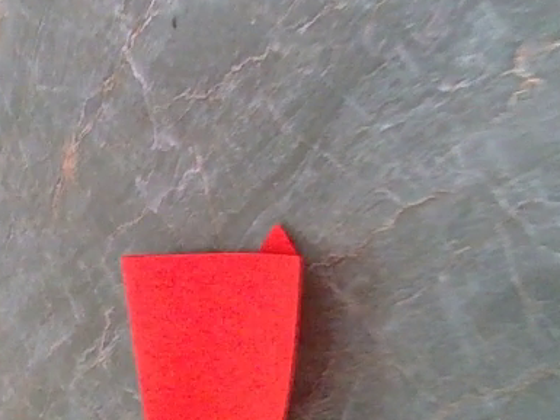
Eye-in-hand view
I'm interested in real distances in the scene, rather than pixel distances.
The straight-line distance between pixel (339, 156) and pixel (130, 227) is 10 cm.
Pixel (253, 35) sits 19 cm from the camera.
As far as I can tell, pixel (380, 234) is 16 cm from the camera.
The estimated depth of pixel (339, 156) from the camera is 17 cm.
